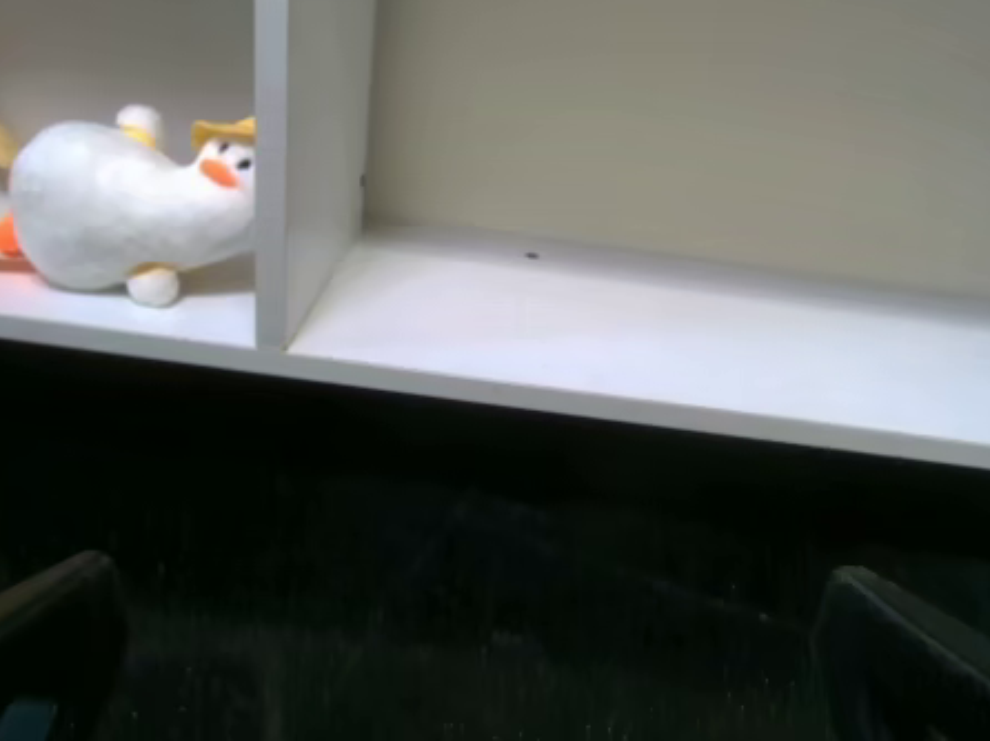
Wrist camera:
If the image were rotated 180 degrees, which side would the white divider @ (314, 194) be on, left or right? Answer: right
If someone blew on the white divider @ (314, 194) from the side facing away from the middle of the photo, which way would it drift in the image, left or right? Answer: right
